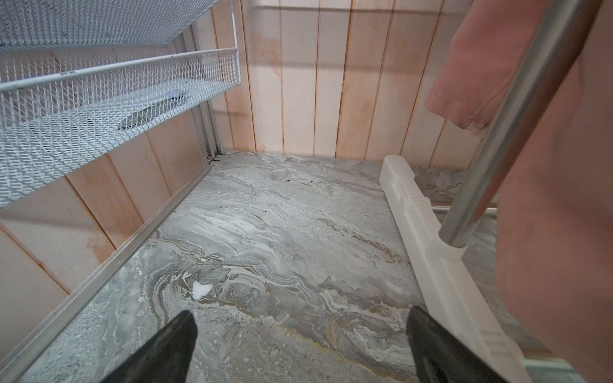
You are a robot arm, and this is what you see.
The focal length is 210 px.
How far do the arm's fingertips sit from the rack bar at column 503, row 153? Tell me briefly. Answer: About 15.6 cm from the rack bar at column 503, row 153.
